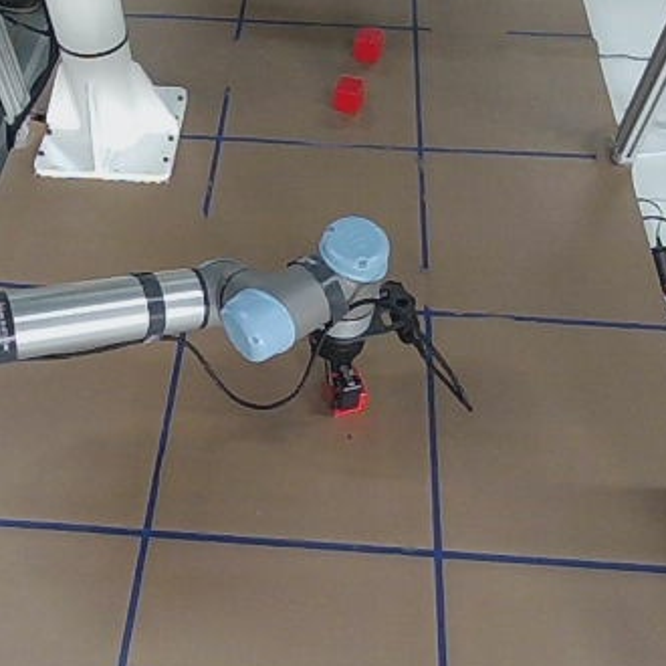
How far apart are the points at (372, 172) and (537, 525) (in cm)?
71.6
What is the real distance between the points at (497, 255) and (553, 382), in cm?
26.2
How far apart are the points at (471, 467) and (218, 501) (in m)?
0.367
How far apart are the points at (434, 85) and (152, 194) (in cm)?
64.9
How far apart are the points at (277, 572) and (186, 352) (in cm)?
37.9
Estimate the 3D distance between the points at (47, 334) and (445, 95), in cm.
108.6
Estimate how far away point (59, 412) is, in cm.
113.3
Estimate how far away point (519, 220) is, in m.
1.358
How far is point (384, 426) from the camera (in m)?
1.119
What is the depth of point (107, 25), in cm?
124.2
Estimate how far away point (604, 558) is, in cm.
100.6
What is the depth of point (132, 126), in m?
1.422
